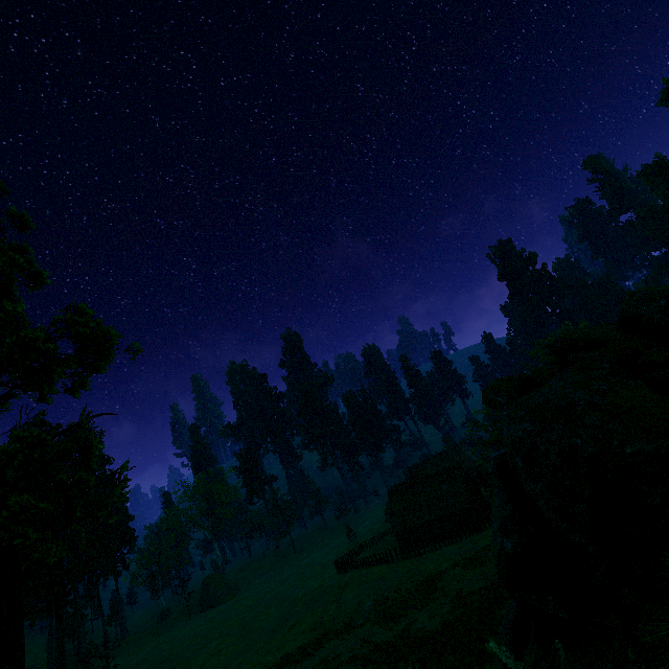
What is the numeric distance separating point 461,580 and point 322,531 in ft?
196

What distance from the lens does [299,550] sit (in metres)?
73.7

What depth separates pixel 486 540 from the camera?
3294 centimetres

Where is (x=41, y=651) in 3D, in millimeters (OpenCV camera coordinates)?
(-61140, 66154, 69750)

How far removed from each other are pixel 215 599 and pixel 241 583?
6138 millimetres

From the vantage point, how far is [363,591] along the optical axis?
108ft

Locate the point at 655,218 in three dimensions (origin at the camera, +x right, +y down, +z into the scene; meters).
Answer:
(76.81, -27.60, 79.94)

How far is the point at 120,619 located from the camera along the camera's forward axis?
63.2 metres

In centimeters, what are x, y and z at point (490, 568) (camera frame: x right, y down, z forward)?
(1272, 1901, 2722)

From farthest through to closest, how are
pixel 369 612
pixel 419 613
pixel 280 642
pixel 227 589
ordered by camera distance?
pixel 227 589 → pixel 280 642 → pixel 369 612 → pixel 419 613

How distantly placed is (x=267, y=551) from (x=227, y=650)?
4537cm

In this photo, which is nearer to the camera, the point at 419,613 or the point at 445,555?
the point at 419,613

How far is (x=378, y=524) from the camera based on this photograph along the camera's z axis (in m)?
67.9

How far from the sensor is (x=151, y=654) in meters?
47.4

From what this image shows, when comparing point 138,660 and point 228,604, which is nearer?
point 138,660

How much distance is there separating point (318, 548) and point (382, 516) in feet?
49.7

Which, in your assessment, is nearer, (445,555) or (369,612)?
(369,612)

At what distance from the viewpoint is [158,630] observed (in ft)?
200

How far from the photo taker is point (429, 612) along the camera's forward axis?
2544 centimetres

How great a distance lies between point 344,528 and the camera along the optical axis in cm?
7738

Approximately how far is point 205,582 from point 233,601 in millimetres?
10133

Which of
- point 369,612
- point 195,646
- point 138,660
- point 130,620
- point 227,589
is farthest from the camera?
point 130,620

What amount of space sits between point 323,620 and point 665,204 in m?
101
